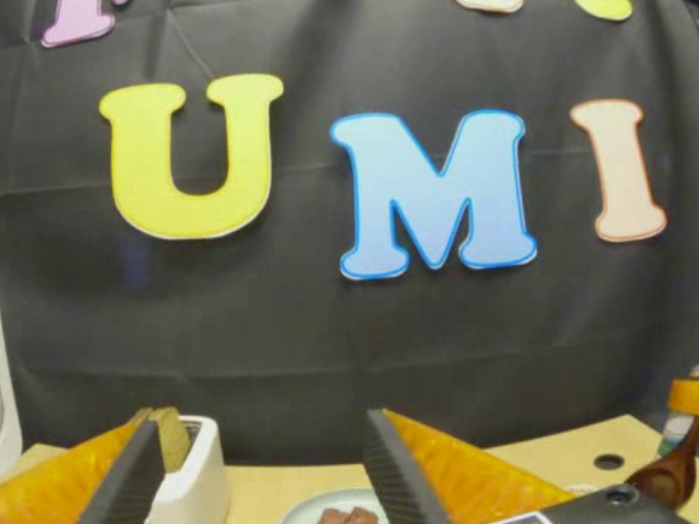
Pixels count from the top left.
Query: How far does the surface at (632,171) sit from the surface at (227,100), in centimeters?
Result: 81.1
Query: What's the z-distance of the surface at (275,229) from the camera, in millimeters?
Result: 798
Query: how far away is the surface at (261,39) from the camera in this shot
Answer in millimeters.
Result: 783
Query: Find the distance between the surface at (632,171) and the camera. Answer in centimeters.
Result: 76.0
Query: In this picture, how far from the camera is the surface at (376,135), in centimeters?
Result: 78.9
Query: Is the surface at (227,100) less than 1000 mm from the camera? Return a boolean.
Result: True
